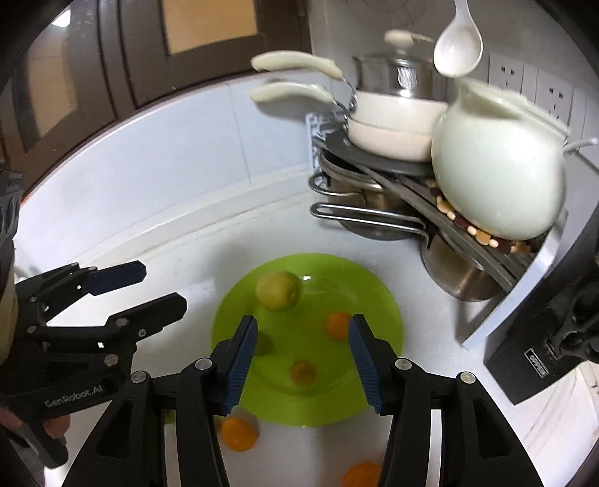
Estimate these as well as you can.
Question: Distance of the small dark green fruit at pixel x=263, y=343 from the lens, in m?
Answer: 0.247 metres

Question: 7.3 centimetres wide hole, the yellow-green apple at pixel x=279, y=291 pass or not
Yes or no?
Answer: Yes

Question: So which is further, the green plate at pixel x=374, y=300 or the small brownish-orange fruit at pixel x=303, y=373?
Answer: The green plate

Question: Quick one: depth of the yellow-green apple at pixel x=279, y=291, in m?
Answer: 0.259 metres

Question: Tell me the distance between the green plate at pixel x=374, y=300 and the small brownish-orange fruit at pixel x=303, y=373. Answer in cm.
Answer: 12.2 centimetres

